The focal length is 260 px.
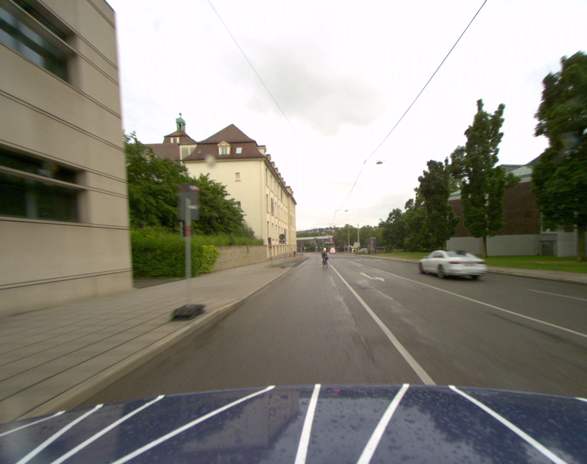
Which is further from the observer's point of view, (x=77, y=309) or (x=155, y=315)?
(x=77, y=309)

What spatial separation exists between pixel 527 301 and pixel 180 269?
17.2 meters

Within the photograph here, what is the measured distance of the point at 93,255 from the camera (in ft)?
30.4

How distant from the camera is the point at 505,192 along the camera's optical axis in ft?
81.3

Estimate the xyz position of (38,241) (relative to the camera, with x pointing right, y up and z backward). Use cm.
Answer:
(-670, -28, -763)

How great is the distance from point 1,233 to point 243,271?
14.8m

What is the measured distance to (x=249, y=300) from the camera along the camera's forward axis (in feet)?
30.7

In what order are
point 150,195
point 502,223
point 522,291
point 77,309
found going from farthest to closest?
point 502,223, point 150,195, point 522,291, point 77,309

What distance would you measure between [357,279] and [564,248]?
21.6 meters

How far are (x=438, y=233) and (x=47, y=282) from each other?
39.3 m

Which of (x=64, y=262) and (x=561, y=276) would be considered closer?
(x=64, y=262)

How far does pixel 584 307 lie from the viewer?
650 centimetres

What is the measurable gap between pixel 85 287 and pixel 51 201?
273 cm

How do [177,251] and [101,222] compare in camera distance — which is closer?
[101,222]

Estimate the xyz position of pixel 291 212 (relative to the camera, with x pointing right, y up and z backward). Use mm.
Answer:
(-188, 5414, -77430)

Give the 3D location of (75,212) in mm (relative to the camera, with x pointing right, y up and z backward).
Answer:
(-6974, 583, -9257)

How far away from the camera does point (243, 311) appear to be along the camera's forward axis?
7.59 meters

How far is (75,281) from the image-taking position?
854 centimetres

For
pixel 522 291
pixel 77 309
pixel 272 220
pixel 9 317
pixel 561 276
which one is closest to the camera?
pixel 9 317

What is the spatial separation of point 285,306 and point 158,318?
10.9ft

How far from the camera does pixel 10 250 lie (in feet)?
23.0

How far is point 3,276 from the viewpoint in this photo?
680 cm

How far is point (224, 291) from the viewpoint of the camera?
36.9 ft
